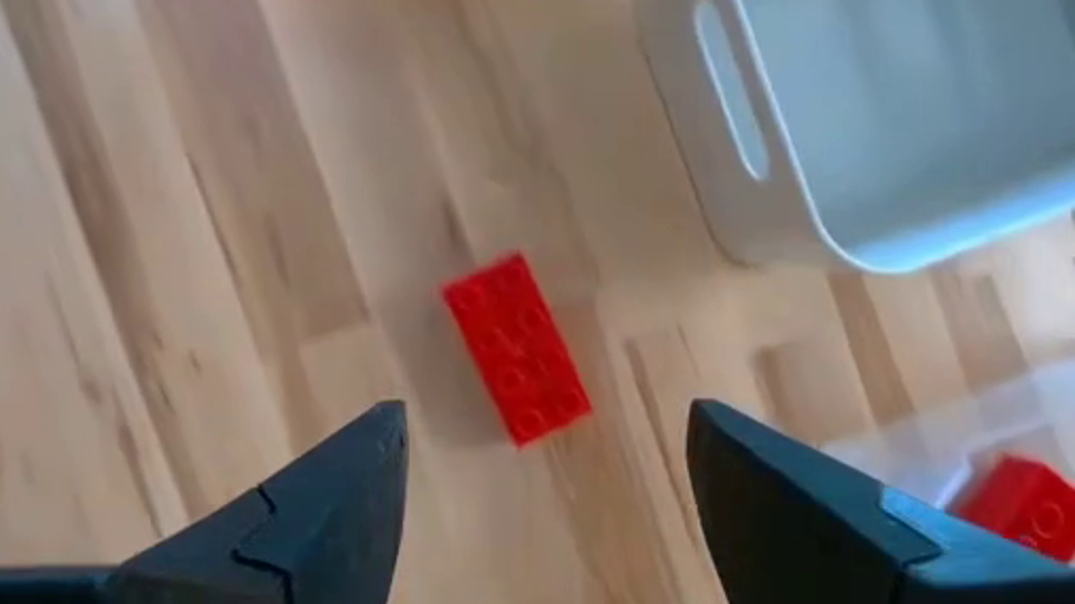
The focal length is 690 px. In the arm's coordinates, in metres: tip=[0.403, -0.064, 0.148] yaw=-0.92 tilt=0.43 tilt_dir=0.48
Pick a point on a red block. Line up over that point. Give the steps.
Red block: at (1025, 505)
Where the gripper would land: (488, 386)
Error right in the picture: about 0.204 m
Error up in the picture: about -0.045 m
Picture right, in the arm's axes = (cos(yaw), sin(yaw)) = (cos(-0.92), sin(-0.92)) = (0.606, -0.796)
Picture up, in the arm's axes = (-sin(yaw), cos(yaw)) = (0.796, 0.606)
Move = error right * picture right + error up * picture up = 0.204 * (0.606, -0.796) + (-0.045) * (0.796, 0.606) = (0.088, -0.190) m
Goal = tip + move = (0.403, -0.064) + (0.088, -0.190) = (0.491, -0.254) m
Distance to move = sqrt(0.088^2 + (-0.190)^2) = 0.209 m
Lined up to begin with (within 0.02 m)? 0.209 >= 0.02, so no
